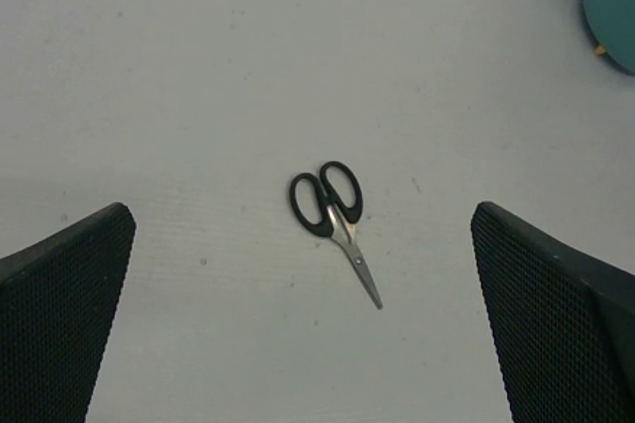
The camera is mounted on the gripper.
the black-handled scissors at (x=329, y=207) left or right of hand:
right
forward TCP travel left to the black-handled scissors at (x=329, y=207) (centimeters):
17
